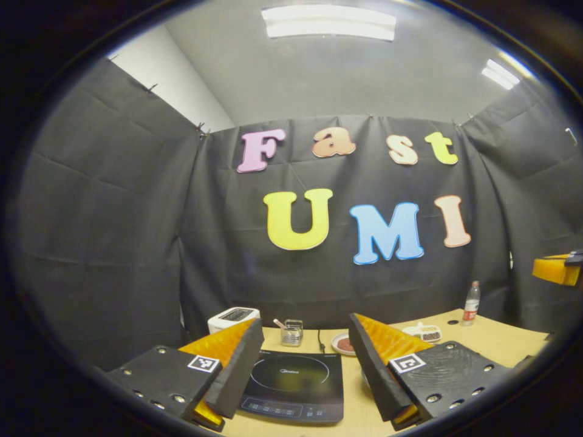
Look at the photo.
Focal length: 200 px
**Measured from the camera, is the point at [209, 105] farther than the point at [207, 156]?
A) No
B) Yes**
B) Yes

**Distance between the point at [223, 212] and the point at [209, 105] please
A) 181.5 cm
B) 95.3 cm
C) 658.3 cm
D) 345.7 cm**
A) 181.5 cm

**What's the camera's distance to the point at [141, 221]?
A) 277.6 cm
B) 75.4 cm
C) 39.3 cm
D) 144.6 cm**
B) 75.4 cm

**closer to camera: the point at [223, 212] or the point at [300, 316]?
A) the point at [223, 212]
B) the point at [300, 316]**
B) the point at [300, 316]

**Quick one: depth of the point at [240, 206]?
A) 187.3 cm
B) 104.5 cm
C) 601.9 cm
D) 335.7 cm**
B) 104.5 cm

